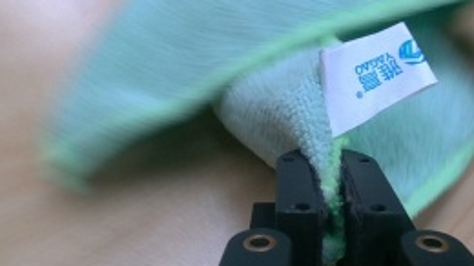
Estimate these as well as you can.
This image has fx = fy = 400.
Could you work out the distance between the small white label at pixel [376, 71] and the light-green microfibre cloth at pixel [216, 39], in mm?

78 mm

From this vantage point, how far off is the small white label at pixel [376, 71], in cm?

12.1 cm

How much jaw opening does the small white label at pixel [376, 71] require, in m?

0.022 m

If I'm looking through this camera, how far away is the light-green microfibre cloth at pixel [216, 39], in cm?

16.4 cm

